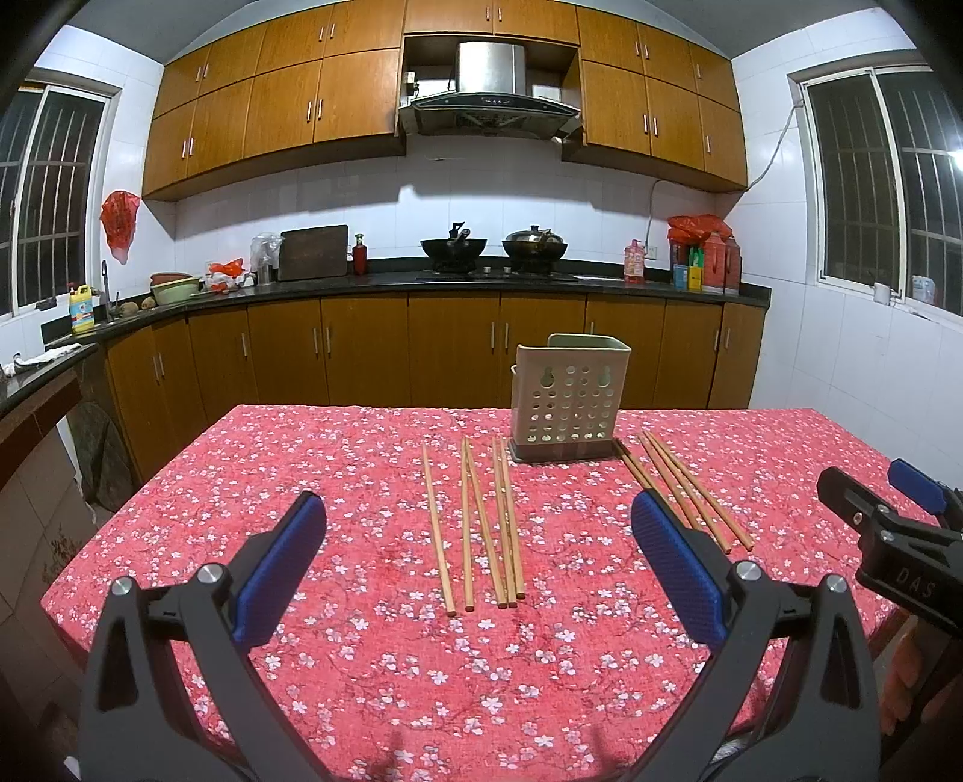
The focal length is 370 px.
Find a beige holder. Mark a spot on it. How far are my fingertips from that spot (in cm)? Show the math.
Where the fingertips would meet: at (479, 488), depth ≈ 13.1 cm
Beige holder: at (566, 400), depth ≈ 42.0 cm
Ahead = object depth - fingertip depth = 42.0 - 13.1 = 28.9 cm
Right of the fingertips ≈ 10.0 cm
Down from the fingertips ≈ -2.5 cm
Distance = √(ahead² + right² + down²) = √(28.9² + 10.0² + (-2.5)²) = 30.7 cm
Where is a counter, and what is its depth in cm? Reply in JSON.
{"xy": [362, 662], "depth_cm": 18.7}
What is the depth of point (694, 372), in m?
1.702
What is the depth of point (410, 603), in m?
0.242
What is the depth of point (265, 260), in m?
1.747
